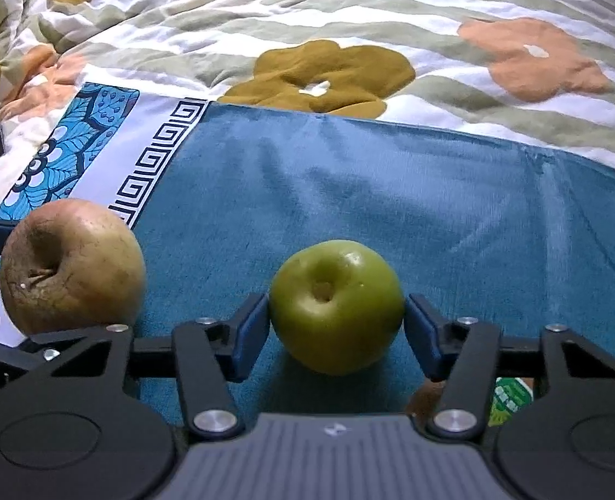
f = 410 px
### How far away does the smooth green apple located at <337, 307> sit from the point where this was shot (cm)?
The smooth green apple located at <337, 307> sits about 13.0 cm away.

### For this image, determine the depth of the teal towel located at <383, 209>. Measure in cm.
It's about 21.9 cm away.

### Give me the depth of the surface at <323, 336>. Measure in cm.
About 13.0 cm.

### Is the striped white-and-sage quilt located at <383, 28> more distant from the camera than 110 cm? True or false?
False.

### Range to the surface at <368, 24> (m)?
0.640 m or so.

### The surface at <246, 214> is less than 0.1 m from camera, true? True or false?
False.

